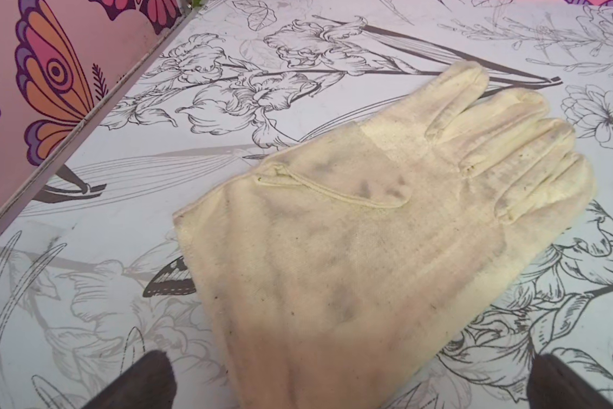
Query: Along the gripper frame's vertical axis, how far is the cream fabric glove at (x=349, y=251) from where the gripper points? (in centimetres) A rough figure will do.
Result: You'd move 3 centimetres down.
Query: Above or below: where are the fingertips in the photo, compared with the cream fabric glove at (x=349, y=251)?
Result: In the photo, the fingertips are below the cream fabric glove at (x=349, y=251).
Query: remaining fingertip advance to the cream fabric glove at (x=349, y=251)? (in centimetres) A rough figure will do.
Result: 9 centimetres from the fingertips.
